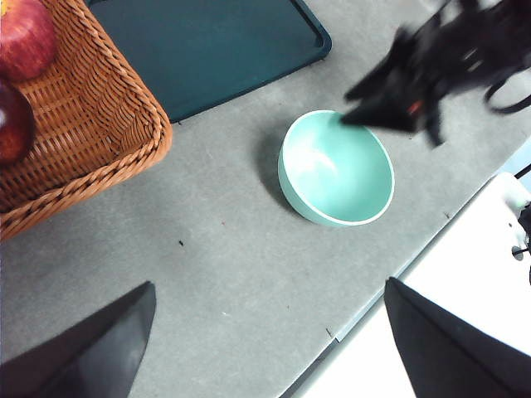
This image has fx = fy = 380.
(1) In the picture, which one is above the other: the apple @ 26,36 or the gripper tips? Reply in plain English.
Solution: In the picture, the apple @ 26,36 is above the gripper tips.
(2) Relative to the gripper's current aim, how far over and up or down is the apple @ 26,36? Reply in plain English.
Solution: Adjust 18.1 cm to the left and 8.6 cm up.
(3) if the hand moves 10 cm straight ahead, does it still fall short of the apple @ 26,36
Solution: yep
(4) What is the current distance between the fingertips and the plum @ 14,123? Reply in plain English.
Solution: The plum @ 14,123 is 23.9 cm away.
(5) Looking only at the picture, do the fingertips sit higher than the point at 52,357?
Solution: Yep.
